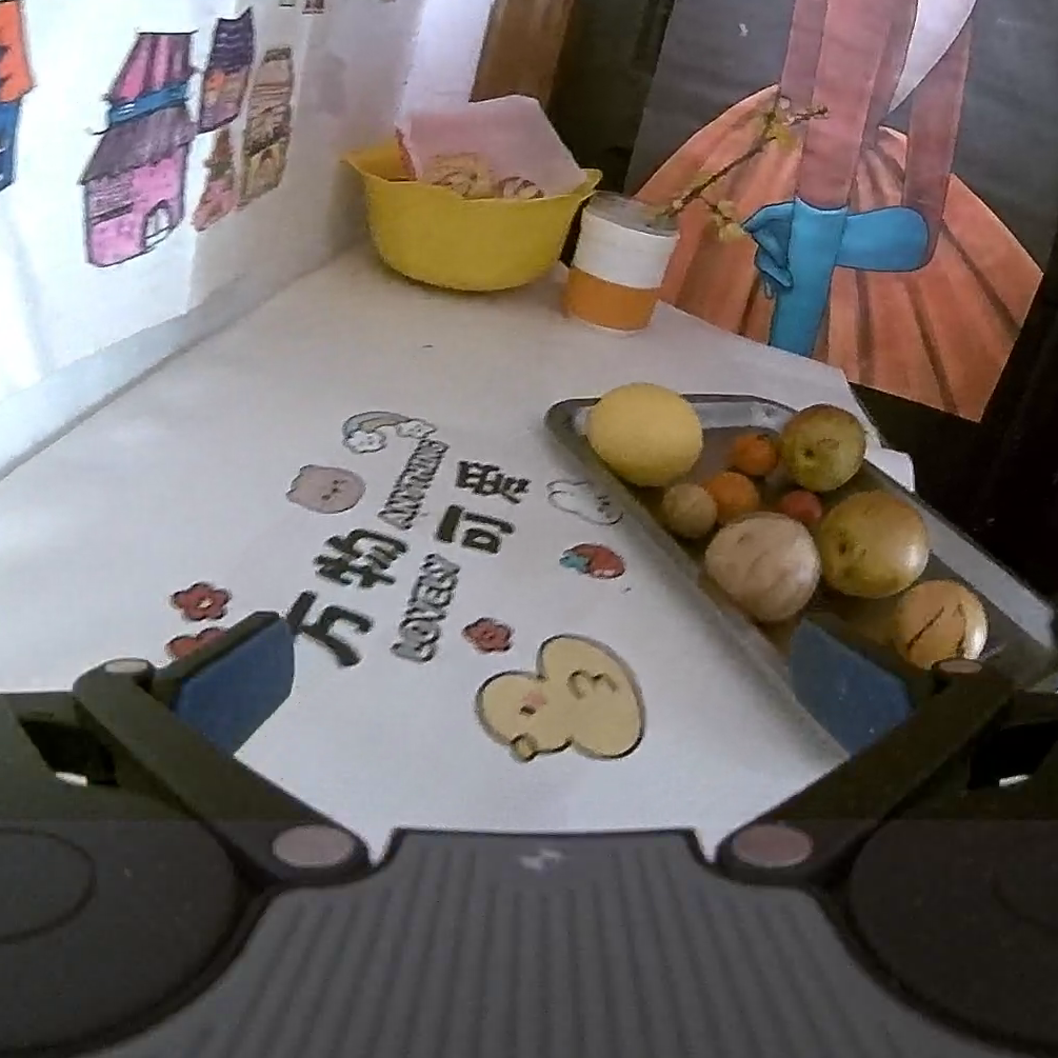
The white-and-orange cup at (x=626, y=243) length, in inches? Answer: about 4.3 in
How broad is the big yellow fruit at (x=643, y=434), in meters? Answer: about 0.059 m
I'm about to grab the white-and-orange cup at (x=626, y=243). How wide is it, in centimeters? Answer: about 7.5 cm
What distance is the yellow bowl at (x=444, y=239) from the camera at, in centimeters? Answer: about 59.1 cm
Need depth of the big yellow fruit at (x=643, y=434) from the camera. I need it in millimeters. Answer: about 399 mm
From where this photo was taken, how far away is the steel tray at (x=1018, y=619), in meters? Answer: about 0.360 m
